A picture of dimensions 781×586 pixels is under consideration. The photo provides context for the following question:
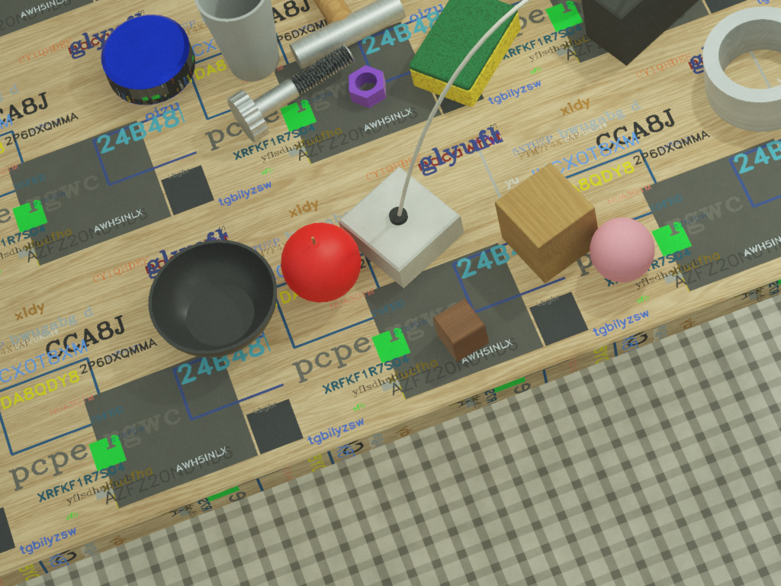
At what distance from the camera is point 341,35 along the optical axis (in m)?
2.509

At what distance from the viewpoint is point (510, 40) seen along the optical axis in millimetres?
2496

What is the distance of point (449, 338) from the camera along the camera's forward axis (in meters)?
2.319

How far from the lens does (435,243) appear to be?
2.379m

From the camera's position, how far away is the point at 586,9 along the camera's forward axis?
2450mm

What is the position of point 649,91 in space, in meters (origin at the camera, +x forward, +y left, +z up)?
(2.456, -0.237, 0.185)

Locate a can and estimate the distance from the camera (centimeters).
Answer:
(148, 59), 251.3 centimeters

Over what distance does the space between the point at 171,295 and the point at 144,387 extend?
0.088 meters

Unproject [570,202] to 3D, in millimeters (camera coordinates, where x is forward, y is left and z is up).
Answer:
(2335, -156, 79)

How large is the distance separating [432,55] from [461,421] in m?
0.729

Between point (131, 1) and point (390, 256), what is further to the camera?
point (131, 1)

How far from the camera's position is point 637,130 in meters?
2.436

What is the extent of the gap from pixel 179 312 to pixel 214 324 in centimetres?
3.4

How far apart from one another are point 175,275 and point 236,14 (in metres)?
0.273

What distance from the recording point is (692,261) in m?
2.361

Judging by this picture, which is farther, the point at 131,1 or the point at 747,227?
the point at 131,1

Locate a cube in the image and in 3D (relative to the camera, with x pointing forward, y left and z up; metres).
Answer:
(461, 330), at (2.322, -0.061, -0.032)

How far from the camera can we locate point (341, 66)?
8.171 ft
